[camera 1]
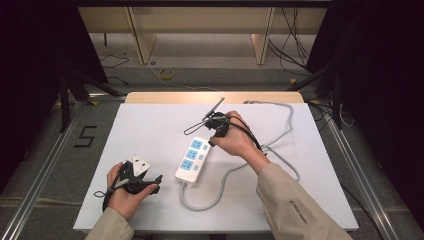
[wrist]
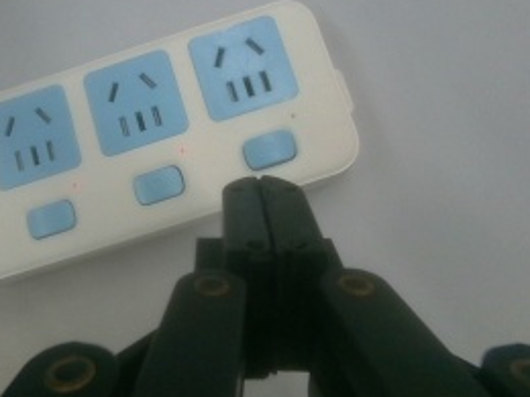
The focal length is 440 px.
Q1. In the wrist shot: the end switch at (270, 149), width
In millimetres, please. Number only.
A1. 12

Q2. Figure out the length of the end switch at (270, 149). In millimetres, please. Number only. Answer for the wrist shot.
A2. 18

